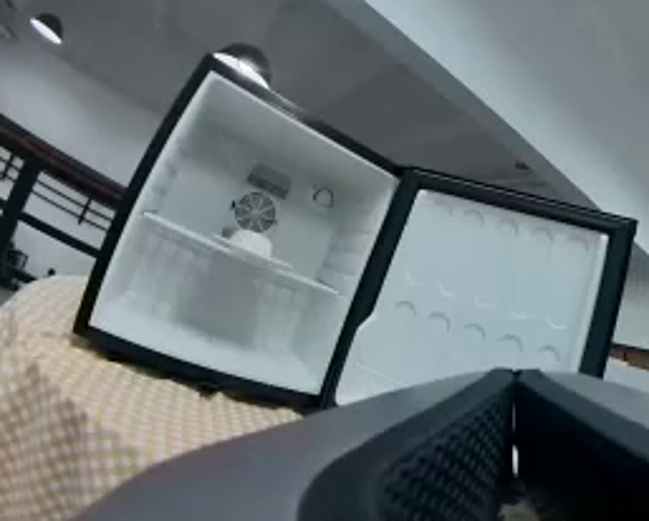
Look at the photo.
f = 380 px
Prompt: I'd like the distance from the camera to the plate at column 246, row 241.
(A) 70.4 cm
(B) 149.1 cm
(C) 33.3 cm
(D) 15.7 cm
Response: (A) 70.4 cm

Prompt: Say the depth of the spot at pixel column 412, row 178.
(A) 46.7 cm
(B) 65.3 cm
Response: (B) 65.3 cm

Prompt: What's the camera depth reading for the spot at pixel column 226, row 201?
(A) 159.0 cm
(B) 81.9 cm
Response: (B) 81.9 cm

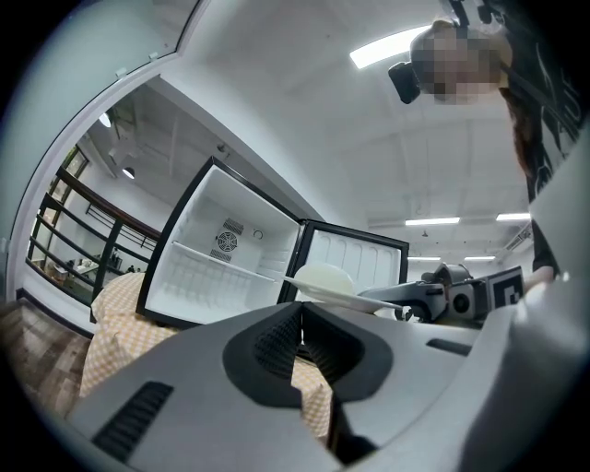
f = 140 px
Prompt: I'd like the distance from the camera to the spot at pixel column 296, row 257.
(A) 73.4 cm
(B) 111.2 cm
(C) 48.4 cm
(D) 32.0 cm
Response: (C) 48.4 cm

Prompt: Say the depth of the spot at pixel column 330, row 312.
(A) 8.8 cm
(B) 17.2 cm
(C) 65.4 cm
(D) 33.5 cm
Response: (A) 8.8 cm

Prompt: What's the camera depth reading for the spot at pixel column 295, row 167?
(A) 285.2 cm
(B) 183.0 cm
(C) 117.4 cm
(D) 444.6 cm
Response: (B) 183.0 cm

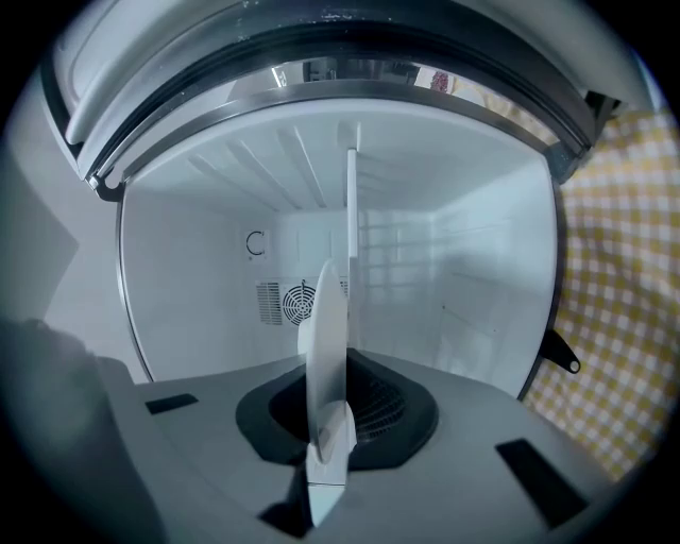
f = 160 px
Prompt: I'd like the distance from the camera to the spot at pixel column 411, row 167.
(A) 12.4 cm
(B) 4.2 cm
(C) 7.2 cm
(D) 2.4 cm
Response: (A) 12.4 cm

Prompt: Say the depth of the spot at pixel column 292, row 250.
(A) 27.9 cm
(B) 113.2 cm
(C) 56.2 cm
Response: (A) 27.9 cm

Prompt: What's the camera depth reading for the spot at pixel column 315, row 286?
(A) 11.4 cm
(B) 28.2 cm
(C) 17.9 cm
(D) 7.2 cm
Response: (B) 28.2 cm

